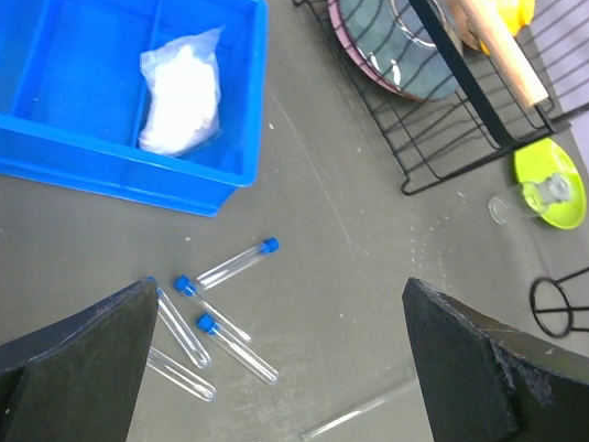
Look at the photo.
If you stood in front of the camera, facing it, which way, left or right, would you turn your head to look straight at the blue cap near (185,284)?
1. left
2. right
2. right
To move the blue plastic bin near (33,88) farther from the frame's centre, would a right or left pan of the camera help?
1. left
2. right
2. right
